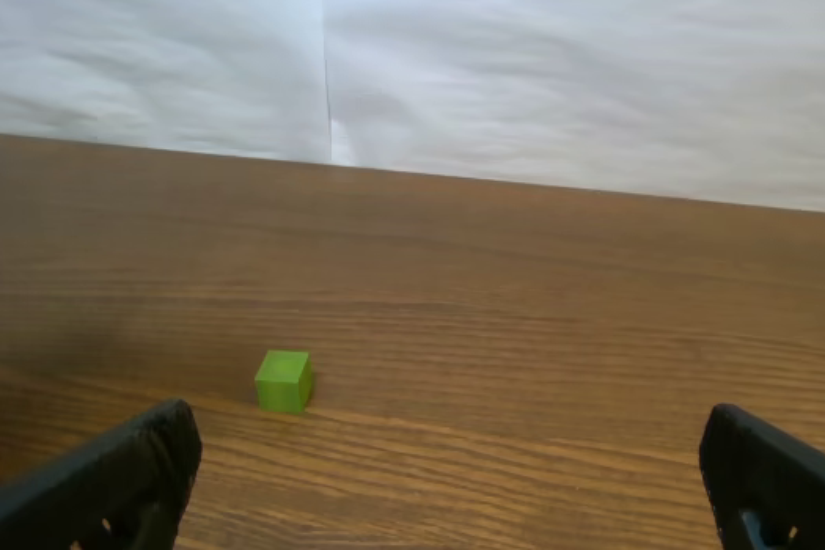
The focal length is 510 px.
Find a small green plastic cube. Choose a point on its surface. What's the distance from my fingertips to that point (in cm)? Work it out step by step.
Where the fingertips would meet: at (452, 425), depth ≈ 9.8 cm
Small green plastic cube: at (283, 379), depth ≈ 30.6 cm
Ahead = object depth − fingertip depth = 30.6 − 9.8 = 20.8 cm
Right of the fingertips ≈ -10.0 cm
Down from the fingertips ≈ 3.5 cm
Straight-line distance = √(ahead² + right² + down²) = √(20.8² + (-10.0)² + 3.5²) = 23.3 cm
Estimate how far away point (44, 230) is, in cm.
48.5
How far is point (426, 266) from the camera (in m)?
0.465
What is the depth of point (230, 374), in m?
0.341
